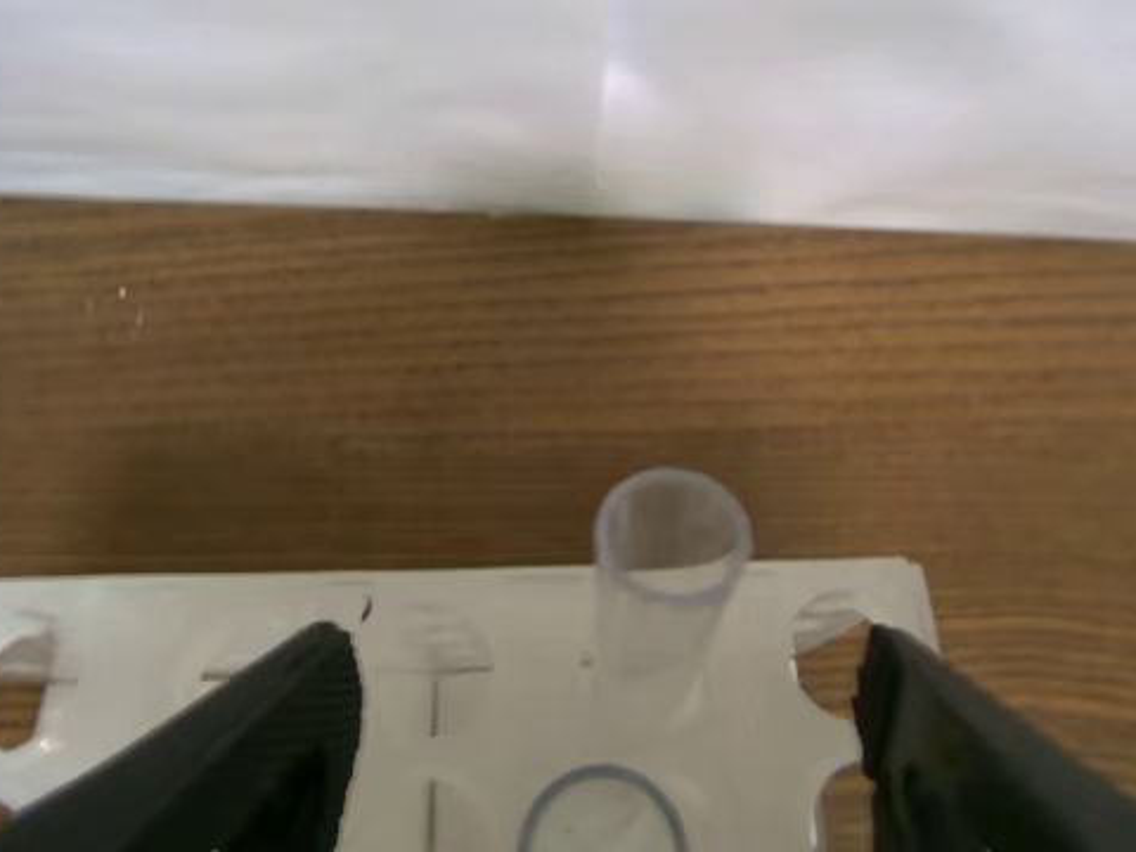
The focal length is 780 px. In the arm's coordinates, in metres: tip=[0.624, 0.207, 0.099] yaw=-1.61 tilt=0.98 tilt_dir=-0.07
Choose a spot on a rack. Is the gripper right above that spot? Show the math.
Rack: pixel (112, 699)
Where the gripper would land: (585, 754)
Gap right in the picture ~ -0.118 m
Gap up in the picture ~ 0.007 m
Picture right, in the arm's axes = (cos(yaw), sin(yaw)) = (cos(-1.61), sin(-1.61)) = (-0.039, -0.999)
Picture up, in the arm's axes = (-sin(yaw), cos(yaw)) = (0.999, -0.039)
Move = gap right * picture right + gap up * picture up = -0.118 * (-0.039, -0.999) + 0.007 * (0.999, -0.039) = (0.012, 0.118) m
Target = tip + move = (0.624, 0.207) + (0.012, 0.118) = (0.636, 0.325) m
Length of the move = sqrt(0.012**2 + 0.118**2) = 0.119 m
Lined up (within 0.02 m)? 0.119 >= 0.02, so no
